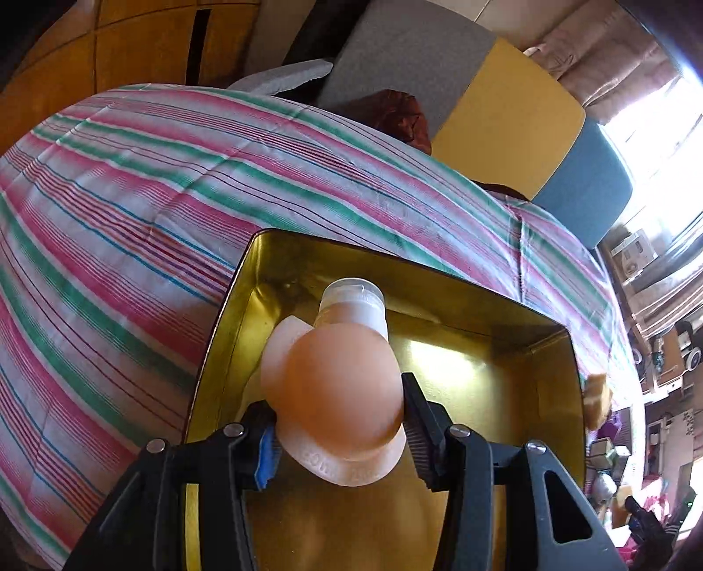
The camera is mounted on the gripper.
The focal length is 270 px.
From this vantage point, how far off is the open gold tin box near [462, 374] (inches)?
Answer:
7.6 in.
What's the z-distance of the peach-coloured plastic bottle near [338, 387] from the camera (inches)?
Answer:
3.5 in or so.
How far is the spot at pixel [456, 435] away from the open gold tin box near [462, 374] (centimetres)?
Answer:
Straight line: 13.4 cm.
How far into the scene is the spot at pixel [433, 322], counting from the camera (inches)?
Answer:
That's 8.0 in.
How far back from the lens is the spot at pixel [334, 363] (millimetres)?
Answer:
Roughly 94 mm.
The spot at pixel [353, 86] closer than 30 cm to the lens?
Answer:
no
